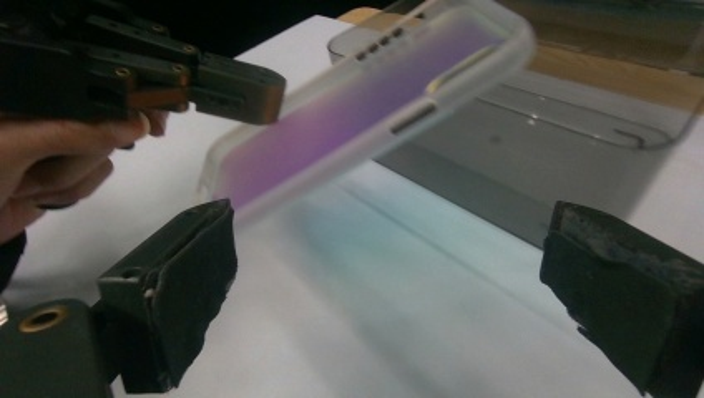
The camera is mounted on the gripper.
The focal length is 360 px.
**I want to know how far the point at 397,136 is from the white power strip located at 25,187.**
Not found.

